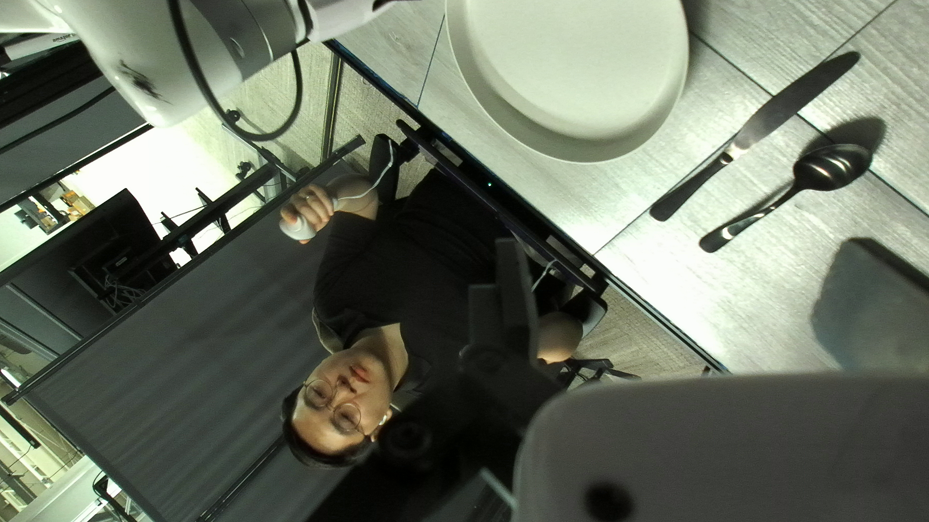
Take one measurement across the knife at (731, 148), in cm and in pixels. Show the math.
Actual size ≈ 22.9 cm
Opposite edges: (650, 215), (848, 52)
Size in the image = √((848 - 650)² + (215 - 52)²) = 256 px
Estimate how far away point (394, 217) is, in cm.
97.5
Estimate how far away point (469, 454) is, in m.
0.104
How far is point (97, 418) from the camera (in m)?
1.058
